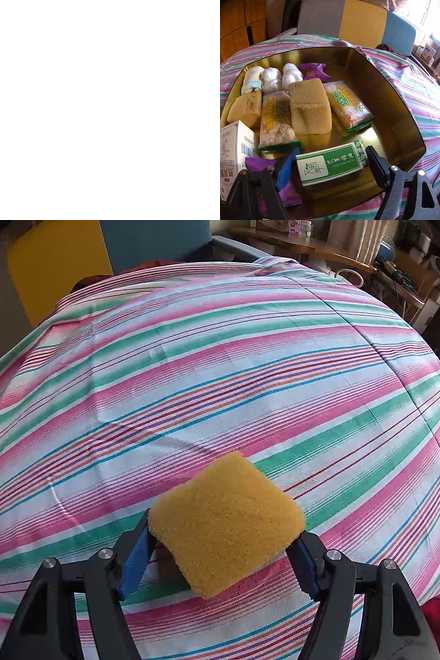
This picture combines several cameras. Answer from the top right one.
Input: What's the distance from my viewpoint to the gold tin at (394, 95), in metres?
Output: 0.147 m
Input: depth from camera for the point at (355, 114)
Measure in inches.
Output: 5.6 in
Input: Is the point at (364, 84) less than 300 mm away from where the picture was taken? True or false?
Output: true
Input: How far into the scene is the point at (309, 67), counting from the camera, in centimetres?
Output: 19.1 cm
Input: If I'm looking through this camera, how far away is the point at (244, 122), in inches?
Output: 4.5 in
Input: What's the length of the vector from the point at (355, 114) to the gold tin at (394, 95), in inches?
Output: 3.0 in
